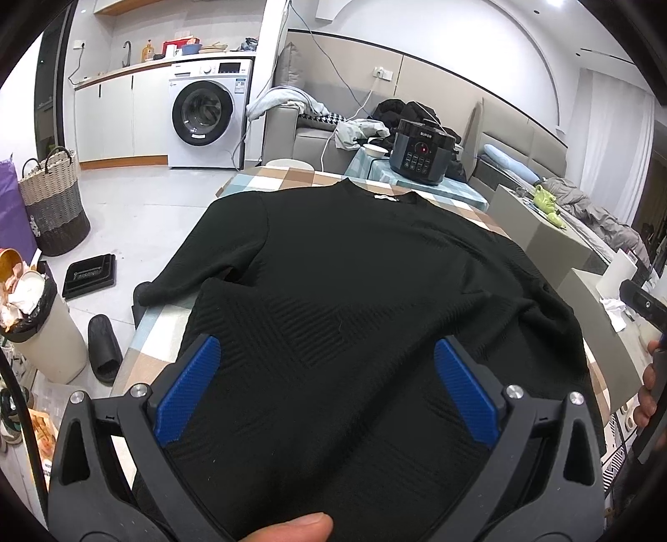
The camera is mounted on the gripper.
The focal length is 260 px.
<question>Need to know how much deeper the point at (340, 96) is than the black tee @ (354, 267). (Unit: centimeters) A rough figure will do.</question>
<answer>171</answer>
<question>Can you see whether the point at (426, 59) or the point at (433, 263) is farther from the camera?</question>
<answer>point at (426, 59)</answer>
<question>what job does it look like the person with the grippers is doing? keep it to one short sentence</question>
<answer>they seem to be getting ready to fold or straighten a piece of clothing laid out on a table.</answer>
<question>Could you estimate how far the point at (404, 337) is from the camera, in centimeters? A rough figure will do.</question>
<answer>25</answer>
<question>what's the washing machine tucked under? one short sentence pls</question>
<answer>the washing machine is under the kitchen counter.</answer>
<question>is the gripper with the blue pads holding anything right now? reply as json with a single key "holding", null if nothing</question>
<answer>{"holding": null}</answer>
